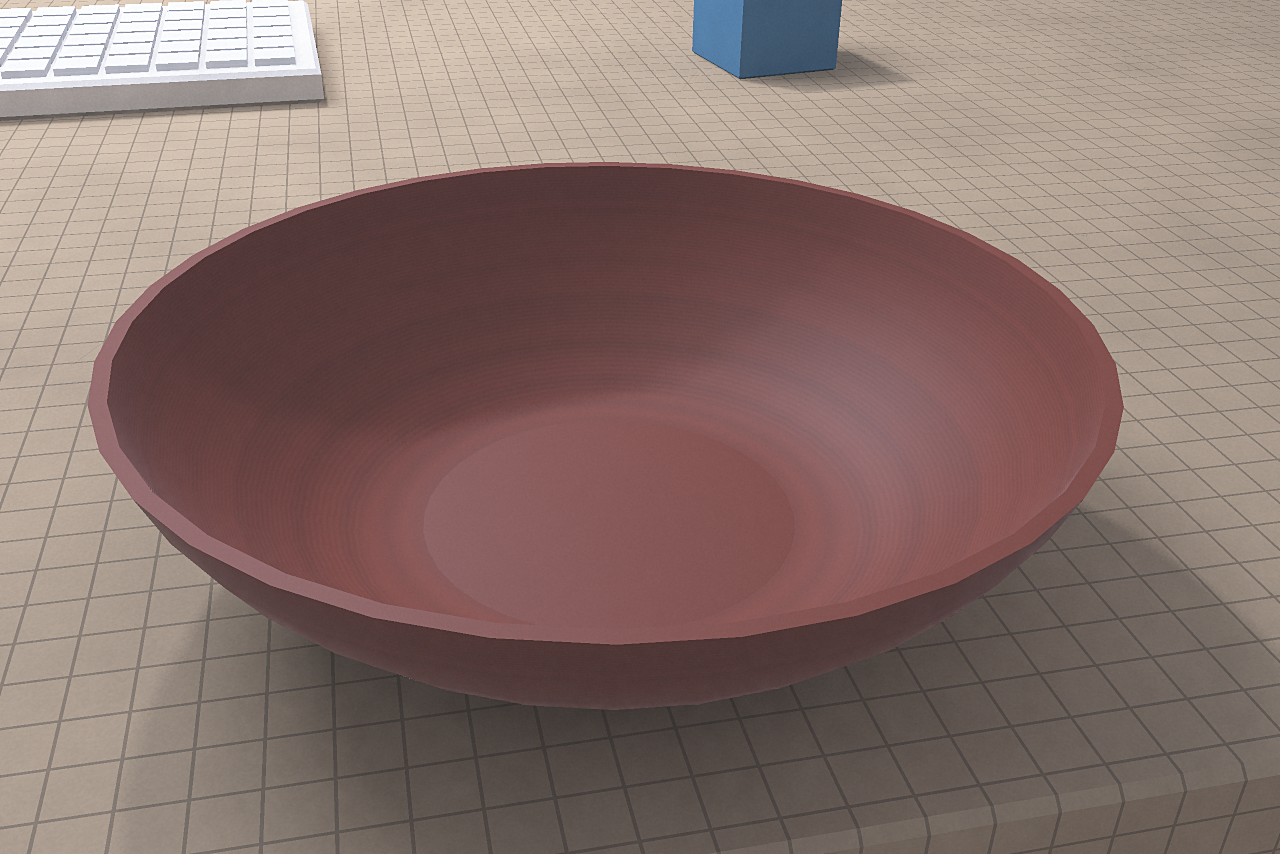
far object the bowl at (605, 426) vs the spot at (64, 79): The spot at (64, 79).
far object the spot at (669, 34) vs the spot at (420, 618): The spot at (669, 34).
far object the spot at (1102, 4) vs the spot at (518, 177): The spot at (1102, 4).
